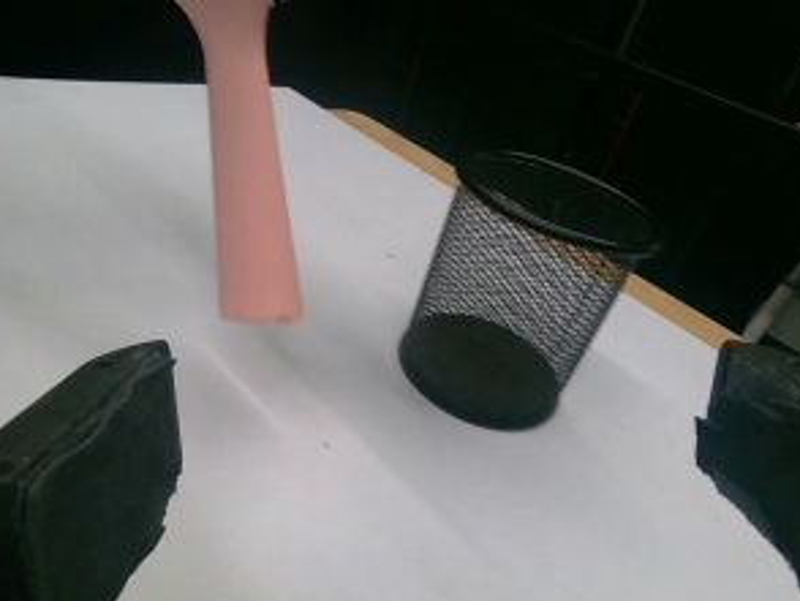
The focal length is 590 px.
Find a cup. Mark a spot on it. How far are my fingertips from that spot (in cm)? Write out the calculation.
Where the fingertips would meet: pixel (437, 360), depth: about 11.2 cm
Cup: pixel (545, 237), depth: about 21.4 cm
Ahead = object depth - fingertip depth = 21.4 - 11.2 = 10.2 cm
Right of the fingertips: about 4.7 cm
Down from the fingertips: about -3.8 cm
Distance = sqrt(ahead^2 + right^2 + down^2) = sqrt(10.2^2 + 4.7^2 + (-3.8)^2) = 11.9 cm
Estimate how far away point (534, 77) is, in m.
1.653
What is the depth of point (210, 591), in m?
0.171
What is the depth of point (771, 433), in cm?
7.5
